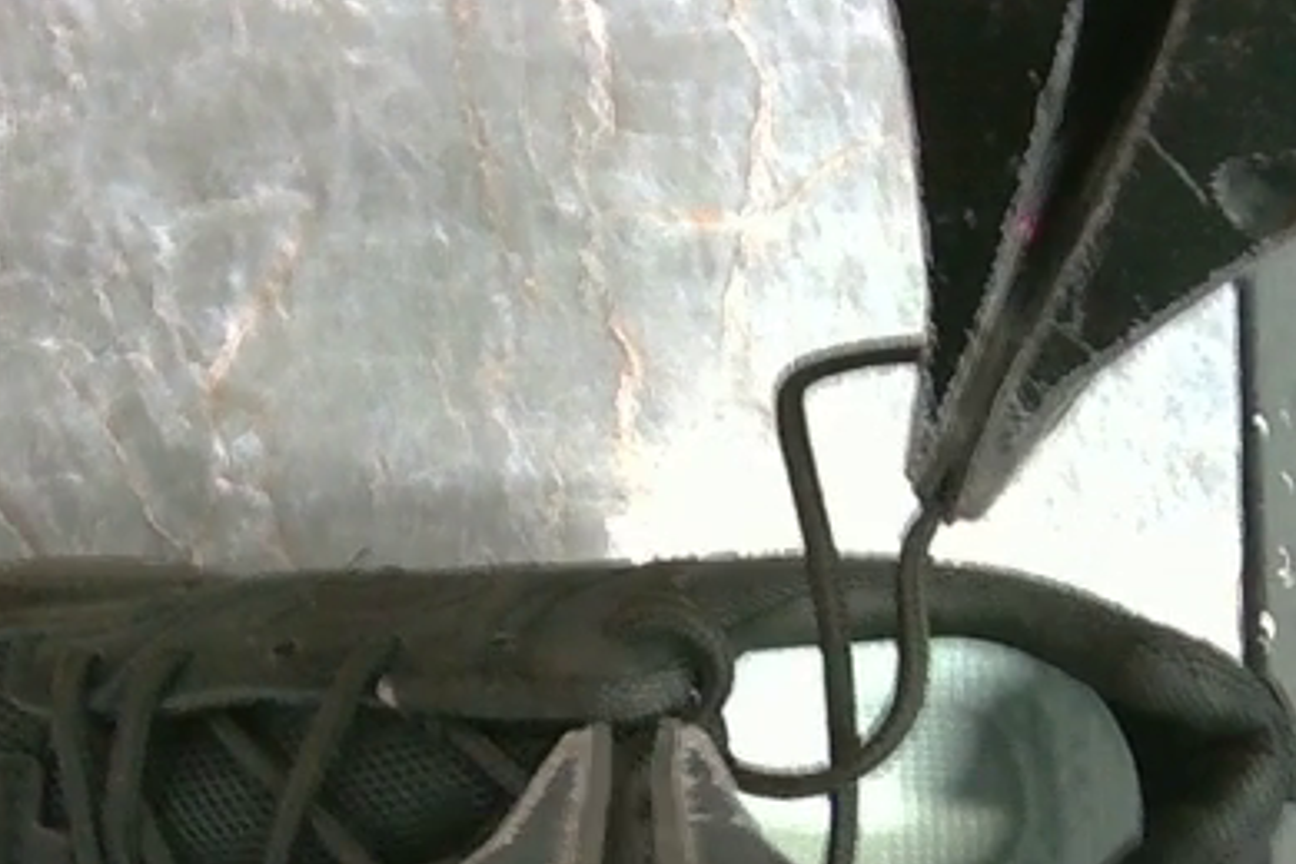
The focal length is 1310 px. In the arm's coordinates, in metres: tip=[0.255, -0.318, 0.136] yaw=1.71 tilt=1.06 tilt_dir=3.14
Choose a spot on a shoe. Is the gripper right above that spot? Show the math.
Shoe: at (51, 772)
Going straight down, the gripper lands at: (610, 746)
Offset right in the picture ≈ -0.072 m
Offset up in the picture ≈ -0.003 m
Picture right, in the arm's axes = (cos(yaw), sin(yaw)) = (cos(1.71), sin(1.71)) = (-0.139, 0.990)
Picture up, in the arm's axes = (-sin(yaw), cos(yaw)) = (-0.990, -0.139)
Move = offset right · picture right + offset up · picture up = -0.072 · (-0.139, 0.990) + (-0.003) · (-0.990, -0.139) = (0.013, -0.071) m
New position = tip + move = (0.255, -0.318) + (0.013, -0.071) = (0.268, -0.389) m
Distance to move = √(0.013² + (-0.071)²) = 0.072 m
Lined up (within 0.02 m)? 0.072 ≥ 0.02, so no
